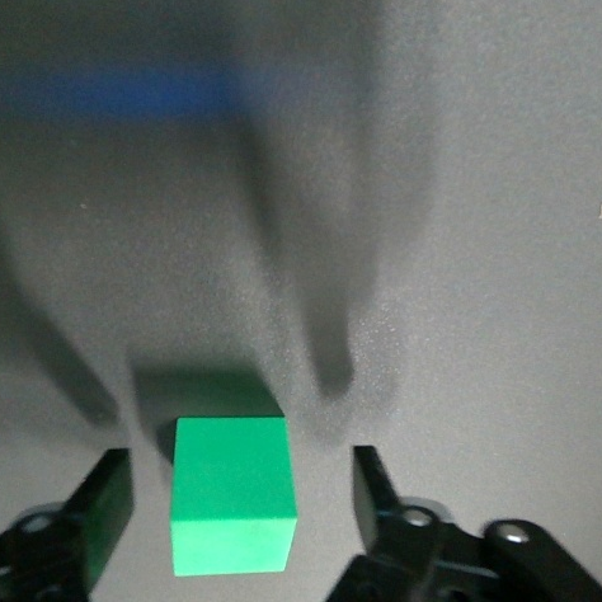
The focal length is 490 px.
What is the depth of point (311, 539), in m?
0.213
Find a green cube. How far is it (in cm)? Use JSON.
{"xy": [235, 513], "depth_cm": 13.5}
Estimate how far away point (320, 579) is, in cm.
24.4
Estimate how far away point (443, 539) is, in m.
0.105
